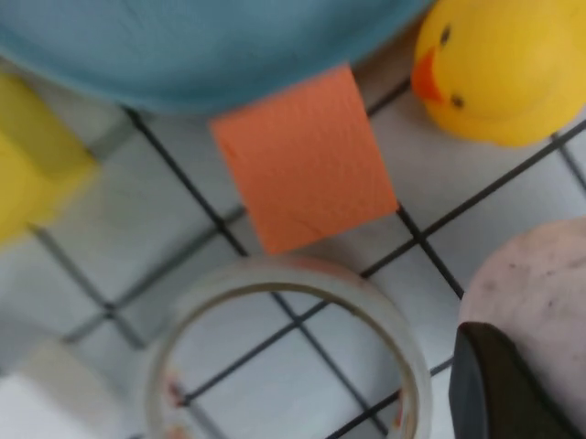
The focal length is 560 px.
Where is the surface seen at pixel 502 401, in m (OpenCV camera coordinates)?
(0.031, 0.026, 0.083)

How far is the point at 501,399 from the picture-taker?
84mm

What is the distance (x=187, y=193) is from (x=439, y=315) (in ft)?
0.306

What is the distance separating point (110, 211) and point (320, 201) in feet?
0.250

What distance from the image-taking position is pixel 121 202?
18.2 centimetres

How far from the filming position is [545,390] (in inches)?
3.40

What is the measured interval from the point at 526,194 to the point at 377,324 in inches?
2.52

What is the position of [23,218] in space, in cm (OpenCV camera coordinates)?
(-7.2, -0.2, 15.0)

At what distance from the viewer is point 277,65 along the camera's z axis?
16.4 centimetres

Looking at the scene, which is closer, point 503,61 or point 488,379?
point 488,379

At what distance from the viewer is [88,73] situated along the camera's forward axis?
0.167 meters

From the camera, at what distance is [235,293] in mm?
172

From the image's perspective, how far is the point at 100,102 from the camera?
0.584 feet

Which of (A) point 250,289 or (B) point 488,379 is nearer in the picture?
(B) point 488,379

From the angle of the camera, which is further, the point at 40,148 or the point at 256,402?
the point at 256,402

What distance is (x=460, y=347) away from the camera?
119 millimetres

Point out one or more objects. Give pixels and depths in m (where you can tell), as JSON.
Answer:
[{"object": "orange block", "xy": [307, 160], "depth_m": 0.143}, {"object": "cup", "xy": [536, 288]}]

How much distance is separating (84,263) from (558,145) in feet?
0.518
